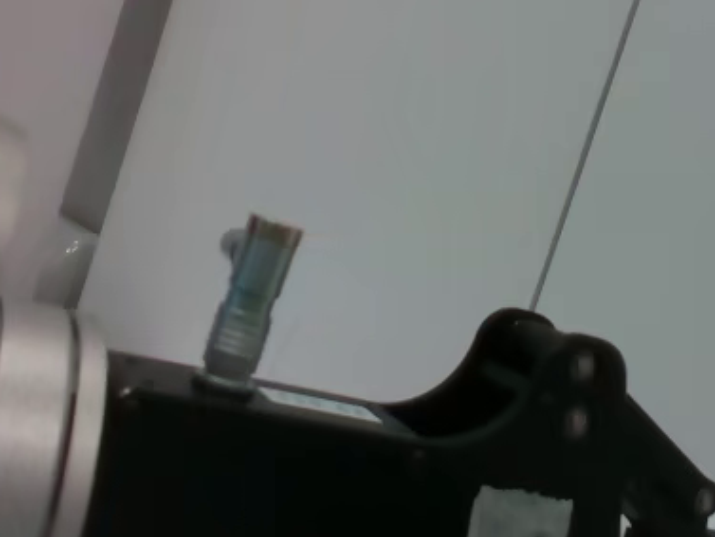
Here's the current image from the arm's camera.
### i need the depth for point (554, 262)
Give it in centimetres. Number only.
59.3

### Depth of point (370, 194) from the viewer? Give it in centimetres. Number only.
70.9

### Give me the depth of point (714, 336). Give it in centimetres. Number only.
51.7

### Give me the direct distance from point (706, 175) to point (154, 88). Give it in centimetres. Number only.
51.6

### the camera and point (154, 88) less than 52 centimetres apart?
No

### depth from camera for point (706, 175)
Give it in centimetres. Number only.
53.1

